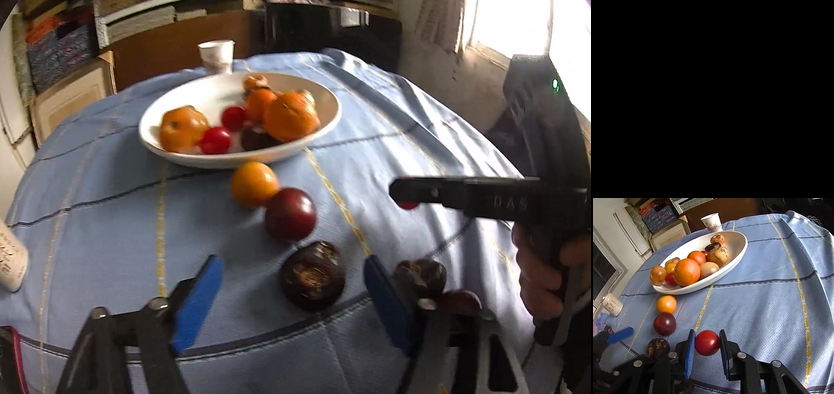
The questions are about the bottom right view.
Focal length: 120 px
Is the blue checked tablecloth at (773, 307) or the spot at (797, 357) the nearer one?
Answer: spot at (797, 357)
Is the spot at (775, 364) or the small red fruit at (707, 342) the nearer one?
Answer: spot at (775, 364)
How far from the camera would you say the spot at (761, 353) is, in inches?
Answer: 4.5
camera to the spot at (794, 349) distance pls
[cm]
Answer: 9.9
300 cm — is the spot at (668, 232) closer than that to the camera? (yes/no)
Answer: yes
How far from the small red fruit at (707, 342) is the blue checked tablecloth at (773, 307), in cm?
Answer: 10.2
